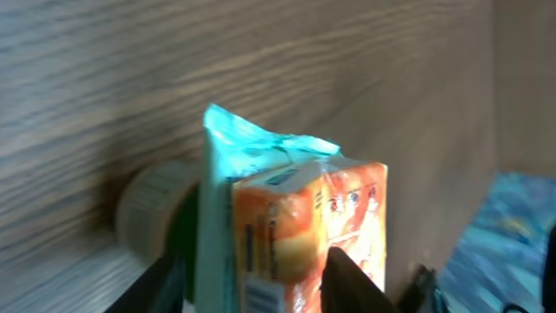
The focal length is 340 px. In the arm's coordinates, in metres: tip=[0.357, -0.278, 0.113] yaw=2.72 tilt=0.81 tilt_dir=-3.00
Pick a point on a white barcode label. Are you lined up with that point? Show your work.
White barcode label: at (263, 292)
Spot straight below the gripper: (95, 195)
Offset right in the picture ≈ 0.006 m
Offset up in the picture ≈ -0.009 m
Picture right, in the arm's axes = (cos(yaw), sin(yaw)) = (cos(2.72), sin(2.72)) = (-0.912, 0.409)
Picture up, in the arm's axes = (-sin(yaw), cos(yaw)) = (-0.409, -0.912)
Move = offset right · picture right + offset up · picture up = 0.006 · (-0.912, 0.409) + (-0.009) · (-0.409, -0.912) = (-0.002, 0.011) m
Goal = tip + move = (0.357, -0.278) + (-0.002, 0.011) = (0.355, -0.267) m
Length of the move = √((-0.002)² + 0.011²) = 0.011 m
Lined up (within 0.02 m)? 0.011 < 0.02, so yes
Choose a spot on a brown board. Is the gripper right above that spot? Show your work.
Brown board: at (78, 49)
Spot straight below the gripper: (95, 195)
Offset right in the picture ≈ -0.008 m
Offset up in the picture ≈ 0.076 m
Picture right, in the arm's axes = (cos(yaw), sin(yaw)) = (cos(2.72), sin(2.72)) = (-0.912, 0.409)
Picture up, in the arm's axes = (-sin(yaw), cos(yaw)) = (-0.409, -0.912)
Move = offset right · picture right + offset up · picture up = -0.008 · (-0.912, 0.409) + 0.076 · (-0.409, -0.912) = (-0.024, -0.073) m
Goal = tip + move = (0.357, -0.278) + (-0.024, -0.073) = (0.333, -0.351) m
Length of the move = √((-0.024)² + (-0.073)²) = 0.077 m
Lined up (within 0.02 m)? 0.077 ≥ 0.02, so no
